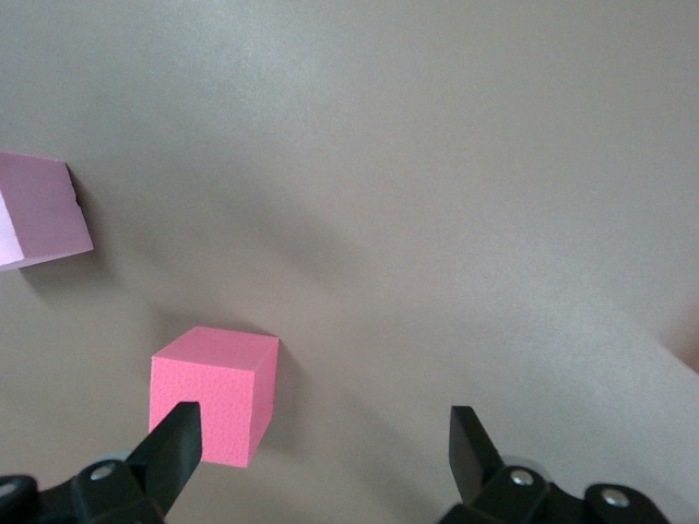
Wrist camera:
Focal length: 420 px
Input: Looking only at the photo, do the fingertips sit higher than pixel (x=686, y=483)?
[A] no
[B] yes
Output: B
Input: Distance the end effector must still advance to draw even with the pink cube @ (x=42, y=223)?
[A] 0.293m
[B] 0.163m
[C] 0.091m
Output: C
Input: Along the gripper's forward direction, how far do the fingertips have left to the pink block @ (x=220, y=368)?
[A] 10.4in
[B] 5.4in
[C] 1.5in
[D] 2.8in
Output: D
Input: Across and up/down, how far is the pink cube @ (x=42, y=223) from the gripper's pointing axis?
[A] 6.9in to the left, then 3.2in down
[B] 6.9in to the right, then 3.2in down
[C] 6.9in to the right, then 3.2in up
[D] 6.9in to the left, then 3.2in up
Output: D
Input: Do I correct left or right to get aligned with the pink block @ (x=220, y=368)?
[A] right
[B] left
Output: B
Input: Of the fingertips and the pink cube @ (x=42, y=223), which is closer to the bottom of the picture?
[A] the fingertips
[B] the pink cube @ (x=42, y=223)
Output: A
